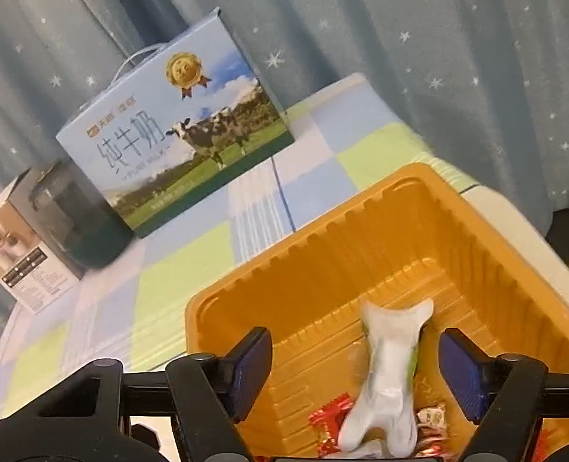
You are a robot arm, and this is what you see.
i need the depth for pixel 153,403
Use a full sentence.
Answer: Relative to the camera, pixel 153,403 sits at a depth of 8.7 centimeters.
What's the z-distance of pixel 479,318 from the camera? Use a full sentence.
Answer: The camera sees pixel 479,318 at a depth of 26.8 centimeters.
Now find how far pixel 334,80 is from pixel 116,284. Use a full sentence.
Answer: From pixel 116,284 to pixel 334,80 it is 49.4 centimeters.
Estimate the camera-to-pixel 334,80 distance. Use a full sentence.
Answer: The z-distance from the camera to pixel 334,80 is 74.8 centimeters.
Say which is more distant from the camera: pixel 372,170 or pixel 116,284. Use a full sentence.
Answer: Between pixel 372,170 and pixel 116,284, the object deeper in the scene is pixel 116,284.
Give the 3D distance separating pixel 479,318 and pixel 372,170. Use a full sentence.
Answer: Going straight from pixel 479,318 to pixel 372,170 covers 22.5 centimeters.
